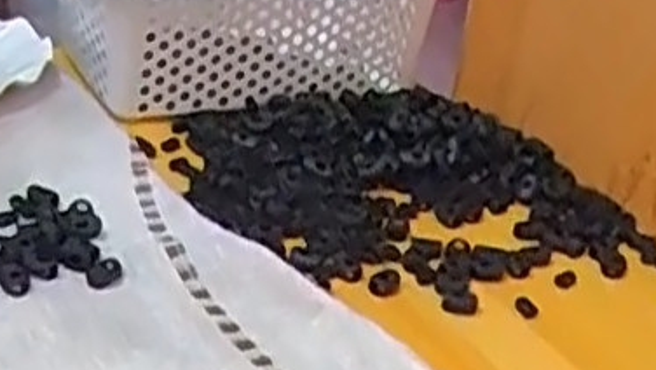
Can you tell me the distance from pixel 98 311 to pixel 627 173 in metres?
0.398

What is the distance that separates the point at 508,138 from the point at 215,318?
31.1cm

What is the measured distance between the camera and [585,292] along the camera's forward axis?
72.2 cm

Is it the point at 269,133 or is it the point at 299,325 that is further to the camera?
the point at 269,133

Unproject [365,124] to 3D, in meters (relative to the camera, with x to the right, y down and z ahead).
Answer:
(0.028, -0.045, 0.831)

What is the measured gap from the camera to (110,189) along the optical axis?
0.723m

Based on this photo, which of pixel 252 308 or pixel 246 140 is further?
pixel 246 140

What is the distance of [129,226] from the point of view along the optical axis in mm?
697

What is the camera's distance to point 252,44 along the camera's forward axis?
2.822 ft

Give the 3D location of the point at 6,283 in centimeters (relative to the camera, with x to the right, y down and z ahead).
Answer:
(-18.3, 5.6, 63.0)

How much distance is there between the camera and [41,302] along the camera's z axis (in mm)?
629

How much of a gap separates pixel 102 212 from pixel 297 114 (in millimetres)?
209

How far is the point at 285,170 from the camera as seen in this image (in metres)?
0.779

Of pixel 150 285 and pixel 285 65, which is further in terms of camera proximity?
pixel 285 65

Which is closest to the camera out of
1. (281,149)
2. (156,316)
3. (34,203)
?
(156,316)

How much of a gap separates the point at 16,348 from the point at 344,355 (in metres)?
0.178

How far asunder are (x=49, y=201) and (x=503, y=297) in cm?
29.0

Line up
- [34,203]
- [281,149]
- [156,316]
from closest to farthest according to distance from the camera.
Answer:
[156,316] → [34,203] → [281,149]

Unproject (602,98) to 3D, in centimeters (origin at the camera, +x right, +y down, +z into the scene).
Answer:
(19.8, -6.2, 81.7)

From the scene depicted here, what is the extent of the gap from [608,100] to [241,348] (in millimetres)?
351

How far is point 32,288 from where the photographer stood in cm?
63.4

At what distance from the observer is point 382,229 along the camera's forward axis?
29.35 inches

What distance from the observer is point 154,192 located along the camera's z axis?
73.4 cm
